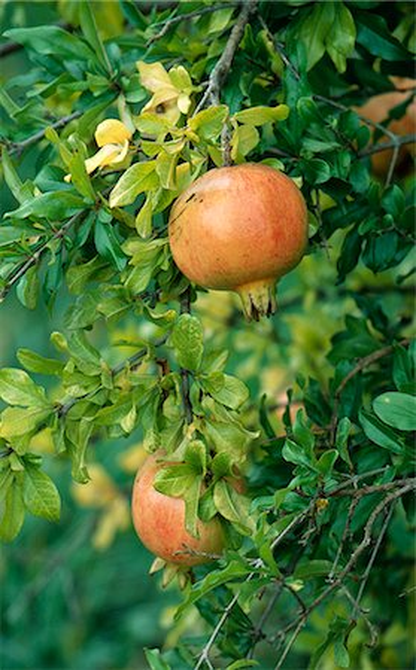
Work out how far the ripe pomegranate at pixel <240, 233> is from the camera's viewpoint.
Options: 54 centimeters | 118 centimeters
Answer: 118 centimeters
Work out how far the brown branch at pixel <182, 369> is from the camera's viewpoint.
Options: 62 centimeters | 519 centimeters | 256 centimeters | 126 centimeters
Answer: 126 centimeters
Work out how far the branch at pixel <343, 107> is from the camera's viewpoint.
Options: 42 centimeters | 63 centimeters | 95 centimeters | 142 centimeters
Answer: 142 centimeters
Work out how far the green leaf at pixel <49, 206> is from the camera's viewpoint.
Options: 124 centimeters | 234 centimeters
Answer: 124 centimeters
Work out how far the fruit calyx at pixel <258, 298> is from the camera's viewpoint.
Options: 79 centimeters | 187 centimeters | 287 centimeters | 122 centimeters
Answer: 122 centimeters
How wide is the fruit calyx at pixel <258, 298>, for grasping purposes?
Answer: 3 centimeters
